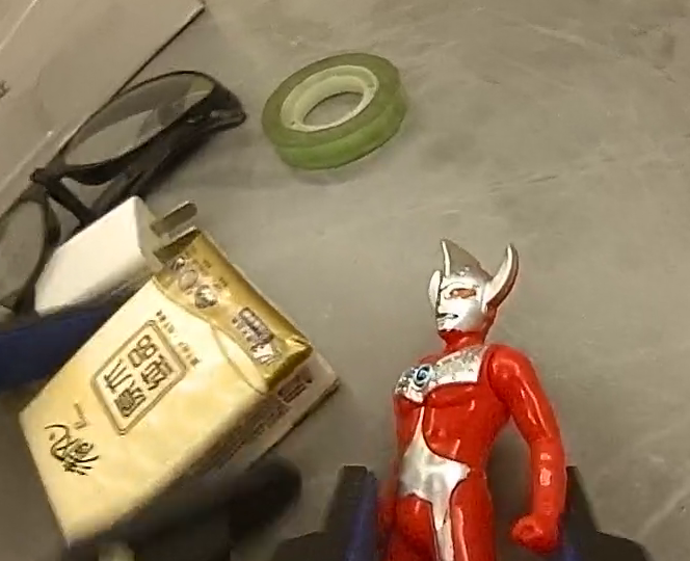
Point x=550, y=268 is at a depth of 0.155 m.
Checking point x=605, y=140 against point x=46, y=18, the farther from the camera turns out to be point x=46, y=18.
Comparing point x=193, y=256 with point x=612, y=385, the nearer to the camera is point x=612, y=385.
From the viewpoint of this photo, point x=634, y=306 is 0.141 m away.
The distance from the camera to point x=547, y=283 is 0.153 m.
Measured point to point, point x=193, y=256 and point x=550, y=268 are 0.090 m apart.
